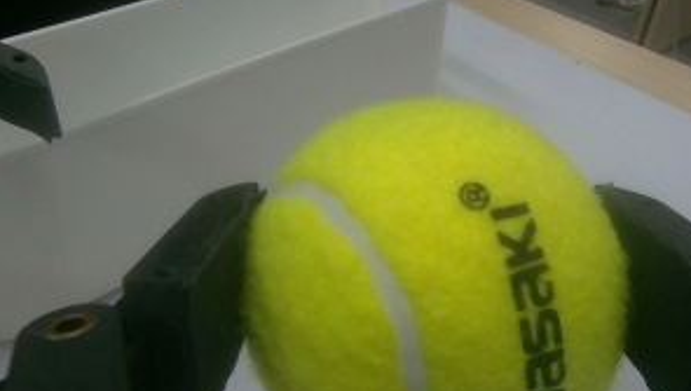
the yellow tennis ball located at (x=434, y=286) distance from the white rectangular bin located at (x=151, y=134): 17.9 cm
the yellow tennis ball located at (x=434, y=286) or the spot at pixel (x=174, y=80) in front: The yellow tennis ball located at (x=434, y=286)
the spot at pixel (x=134, y=73) camera depth: 27.9 cm
